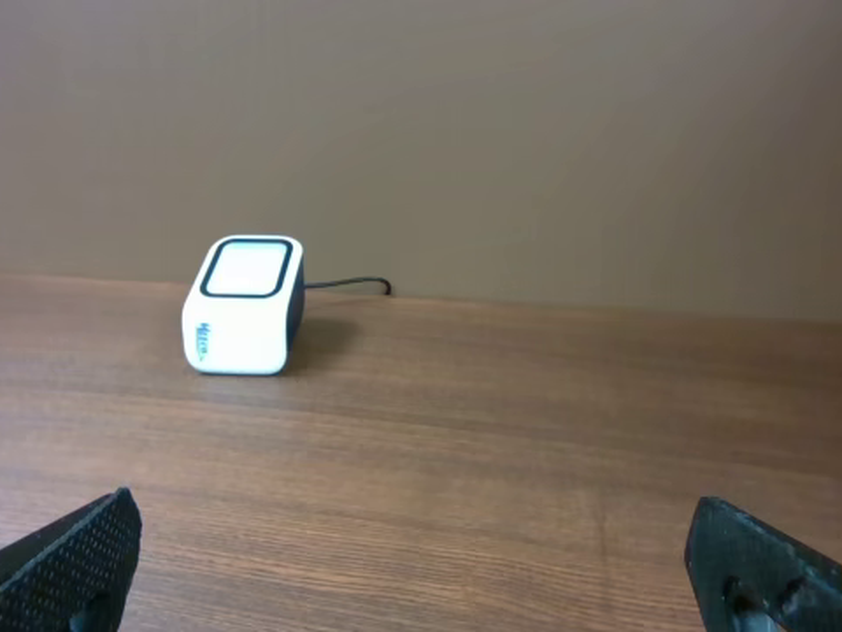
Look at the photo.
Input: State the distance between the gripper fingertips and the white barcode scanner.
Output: about 40.9 cm
